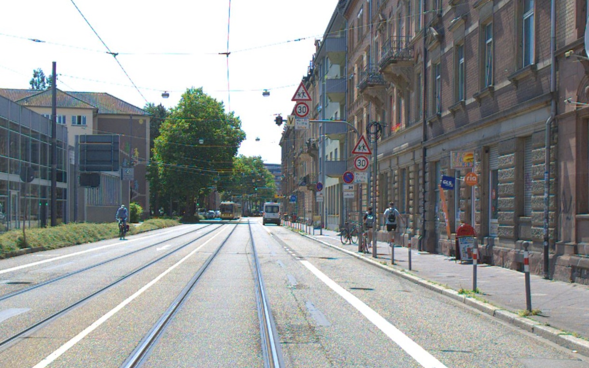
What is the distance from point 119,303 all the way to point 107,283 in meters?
3.48

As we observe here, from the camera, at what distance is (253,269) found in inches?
807

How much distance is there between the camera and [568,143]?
1715 cm

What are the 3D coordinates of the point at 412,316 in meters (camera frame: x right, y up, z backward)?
(1.79, -1.92, -11.73)

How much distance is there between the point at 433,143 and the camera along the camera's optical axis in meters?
29.2

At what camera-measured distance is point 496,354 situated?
8.76 meters

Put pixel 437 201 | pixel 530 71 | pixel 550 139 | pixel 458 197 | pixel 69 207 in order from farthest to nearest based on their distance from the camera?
1. pixel 69 207
2. pixel 437 201
3. pixel 458 197
4. pixel 530 71
5. pixel 550 139

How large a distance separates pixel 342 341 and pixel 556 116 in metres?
10.7

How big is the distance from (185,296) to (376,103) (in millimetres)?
28772

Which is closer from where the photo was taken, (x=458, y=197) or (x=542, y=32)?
(x=542, y=32)

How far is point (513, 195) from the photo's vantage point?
20.3 m

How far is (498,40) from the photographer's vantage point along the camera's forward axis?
2190 centimetres

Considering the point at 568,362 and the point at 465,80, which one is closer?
the point at 568,362

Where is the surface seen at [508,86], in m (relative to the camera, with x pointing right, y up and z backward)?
(5.78, 2.50, -21.00)

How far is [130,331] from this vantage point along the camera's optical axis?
9.58m

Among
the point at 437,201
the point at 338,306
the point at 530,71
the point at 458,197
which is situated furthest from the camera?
the point at 437,201

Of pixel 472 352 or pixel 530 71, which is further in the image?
pixel 530 71

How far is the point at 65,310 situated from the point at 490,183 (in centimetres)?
1504

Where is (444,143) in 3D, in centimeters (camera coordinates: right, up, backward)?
(536, 138, -2768)

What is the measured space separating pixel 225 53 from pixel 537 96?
8.26 m

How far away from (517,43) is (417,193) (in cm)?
1267

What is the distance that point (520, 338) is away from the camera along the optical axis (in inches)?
393

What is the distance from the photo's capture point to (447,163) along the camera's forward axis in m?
27.1
